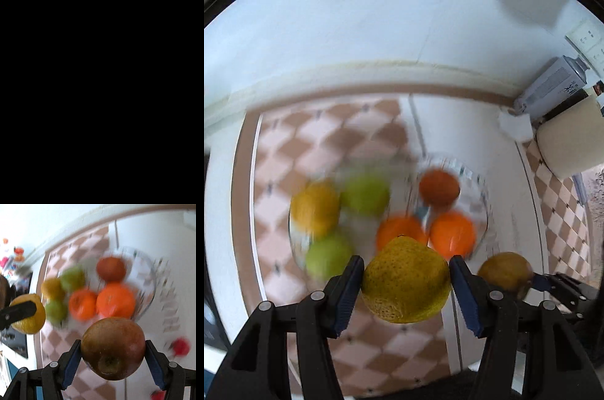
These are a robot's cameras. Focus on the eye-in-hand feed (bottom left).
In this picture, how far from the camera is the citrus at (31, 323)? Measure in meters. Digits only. 0.122
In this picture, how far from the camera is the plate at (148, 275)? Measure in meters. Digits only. 0.183
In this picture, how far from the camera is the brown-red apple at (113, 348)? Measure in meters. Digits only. 0.081
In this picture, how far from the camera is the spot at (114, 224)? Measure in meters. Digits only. 0.283
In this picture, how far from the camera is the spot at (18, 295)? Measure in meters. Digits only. 0.475
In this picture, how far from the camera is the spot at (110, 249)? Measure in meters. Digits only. 0.265
